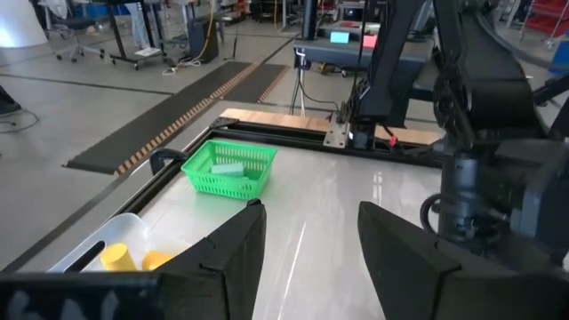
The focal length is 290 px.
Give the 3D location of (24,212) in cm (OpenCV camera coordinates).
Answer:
(-162.9, 30.5, 176.3)

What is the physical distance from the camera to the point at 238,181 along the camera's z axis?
512mm

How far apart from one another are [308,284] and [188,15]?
15.873 ft

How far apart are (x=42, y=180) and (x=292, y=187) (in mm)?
2302

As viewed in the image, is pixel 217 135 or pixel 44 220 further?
pixel 44 220

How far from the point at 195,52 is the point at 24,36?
2.691 m

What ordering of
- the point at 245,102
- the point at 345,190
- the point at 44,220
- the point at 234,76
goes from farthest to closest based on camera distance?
the point at 234,76
the point at 245,102
the point at 44,220
the point at 345,190

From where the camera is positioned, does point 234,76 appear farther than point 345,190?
Yes

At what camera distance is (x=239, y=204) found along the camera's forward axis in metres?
0.528

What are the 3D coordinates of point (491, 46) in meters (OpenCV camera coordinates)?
(0.203, -0.116, 0.283)

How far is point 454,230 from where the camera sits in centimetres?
28.7

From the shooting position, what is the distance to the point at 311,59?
1.050 m

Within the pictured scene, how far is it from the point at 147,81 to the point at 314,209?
12.772 ft

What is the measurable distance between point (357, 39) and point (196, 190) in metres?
0.816

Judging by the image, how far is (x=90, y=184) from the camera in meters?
1.996

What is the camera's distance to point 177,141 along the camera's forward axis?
247.7cm

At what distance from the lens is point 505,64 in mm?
274

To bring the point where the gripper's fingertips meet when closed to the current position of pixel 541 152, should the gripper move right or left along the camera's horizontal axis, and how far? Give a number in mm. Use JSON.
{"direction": "right", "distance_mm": 175}

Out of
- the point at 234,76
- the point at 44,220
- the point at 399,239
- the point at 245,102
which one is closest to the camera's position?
the point at 399,239

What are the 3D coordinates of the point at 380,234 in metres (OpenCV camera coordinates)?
(0.028, 0.021, 0.086)

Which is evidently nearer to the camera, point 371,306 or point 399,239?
point 399,239

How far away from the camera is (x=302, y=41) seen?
1.068 metres

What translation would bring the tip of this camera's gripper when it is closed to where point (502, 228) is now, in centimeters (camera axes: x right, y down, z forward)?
(18.6, 4.1, 15.0)

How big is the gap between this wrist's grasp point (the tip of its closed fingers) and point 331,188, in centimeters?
46.5

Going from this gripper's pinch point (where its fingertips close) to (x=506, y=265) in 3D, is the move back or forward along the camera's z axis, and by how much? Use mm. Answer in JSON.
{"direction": "forward", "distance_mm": 142}

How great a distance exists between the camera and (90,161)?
2233 millimetres

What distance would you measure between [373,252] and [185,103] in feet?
10.916
